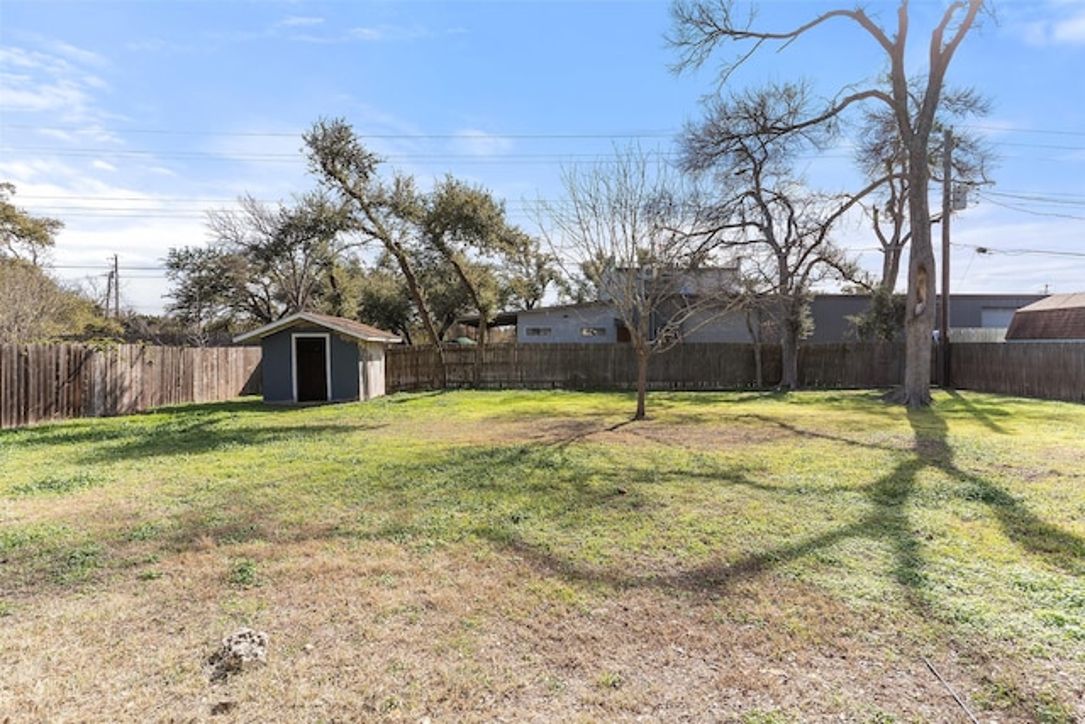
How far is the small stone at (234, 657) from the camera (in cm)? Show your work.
Opposite edges: (207, 664), (268, 639)
Real size ≈ 30.4 cm
Apparent size = √((268 − 207)² + (664 − 639)²) = 66 px
Focal length ≈ 590 px
Depth = focal length × real size / apparent size = 590 × 30.4 / 66 = 271.8 cm
